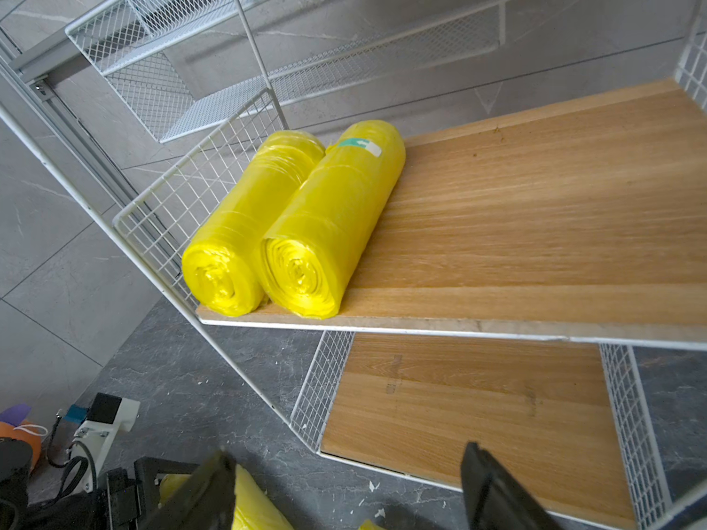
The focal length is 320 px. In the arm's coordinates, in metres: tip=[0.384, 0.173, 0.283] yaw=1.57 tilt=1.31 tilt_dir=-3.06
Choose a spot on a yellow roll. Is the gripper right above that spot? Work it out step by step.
Yellow roll: at (316, 239)
Going straight down, the gripper lands at: (372, 484)
Error right in the picture ≈ -0.013 m
Error up in the picture ≈ 0.082 m
Picture right, in the arm's axes = (cos(yaw), sin(yaw)) = (cos(1.57), sin(1.57)) = (0.001, 1.000)
Picture up, in the arm's axes = (-sin(yaw), cos(yaw)) = (-1.000, 0.001)
Move = error right · picture right + error up · picture up = -0.013 · (0.001, 1.000) + 0.082 · (-1.000, 0.001) = (-0.082, -0.013) m
Goal = tip + move = (0.384, 0.173) + (-0.082, -0.013) = (0.302, 0.160) m
Distance to move = √((-0.082)² + (-0.013)²) = 0.083 m
Lined up (within 0.02 m)? 0.083 ≥ 0.02, so no
